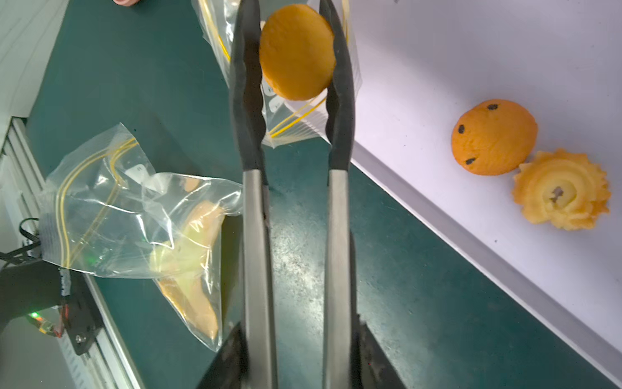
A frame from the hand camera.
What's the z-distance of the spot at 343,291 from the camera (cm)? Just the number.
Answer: 7.5
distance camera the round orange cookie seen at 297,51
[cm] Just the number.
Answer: 10.0
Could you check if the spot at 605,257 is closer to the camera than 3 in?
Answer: No
